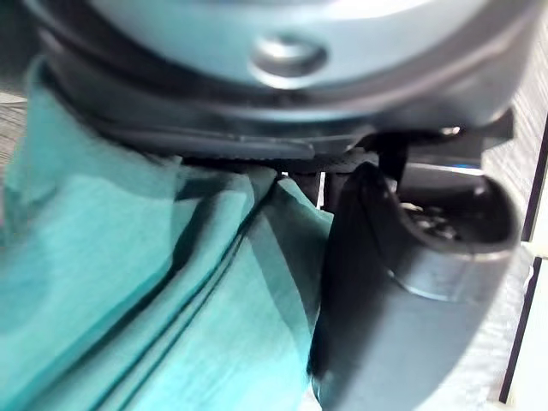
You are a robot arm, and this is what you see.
lens-to-surface at (230, 143) distance	6.0 cm
distance camera to the surface at (159, 149)	6.4 cm
camera proximity the surface at (344, 217) vs the surface at (390, 26)	The surface at (390, 26)
depth reading for the surface at (261, 260)	7.6 cm
depth at the surface at (299, 271)	7.8 cm
